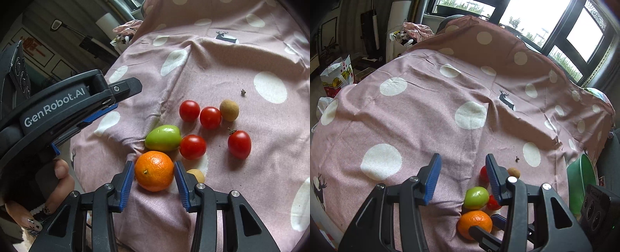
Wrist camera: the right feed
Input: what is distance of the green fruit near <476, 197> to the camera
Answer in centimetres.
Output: 13.4
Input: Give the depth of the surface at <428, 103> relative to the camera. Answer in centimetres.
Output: 23.4
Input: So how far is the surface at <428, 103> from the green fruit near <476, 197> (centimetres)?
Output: 19.4
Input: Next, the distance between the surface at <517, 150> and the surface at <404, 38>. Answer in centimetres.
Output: 62.4
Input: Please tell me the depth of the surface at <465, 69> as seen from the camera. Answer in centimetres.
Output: 38.1
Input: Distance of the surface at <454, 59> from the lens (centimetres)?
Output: 40.5
